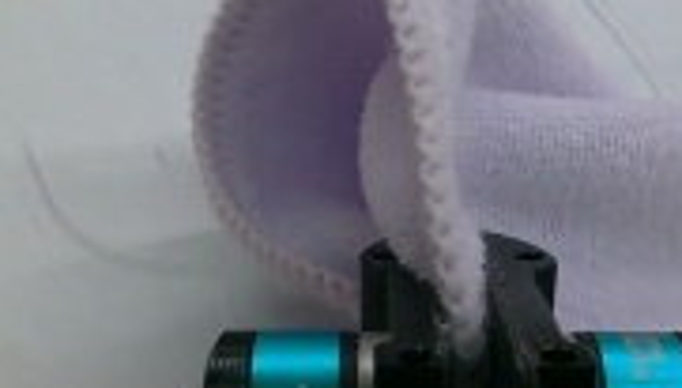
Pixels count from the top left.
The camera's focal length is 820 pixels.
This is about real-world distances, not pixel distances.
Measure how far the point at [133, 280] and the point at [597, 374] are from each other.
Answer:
Somewhere around 0.083m.
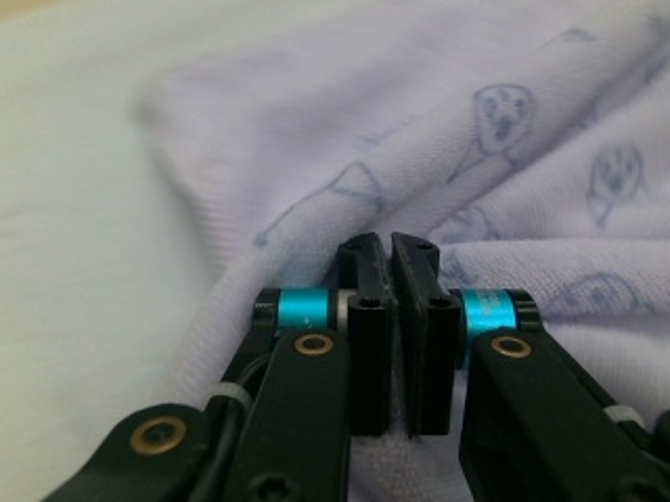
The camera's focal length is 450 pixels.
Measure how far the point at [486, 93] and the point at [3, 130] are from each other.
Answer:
Somewhere around 0.178m.
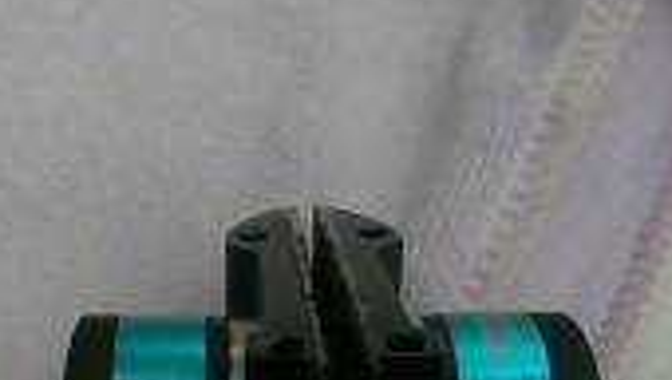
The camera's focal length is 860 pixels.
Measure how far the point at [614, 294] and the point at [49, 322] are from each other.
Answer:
Somewhere around 0.078m.
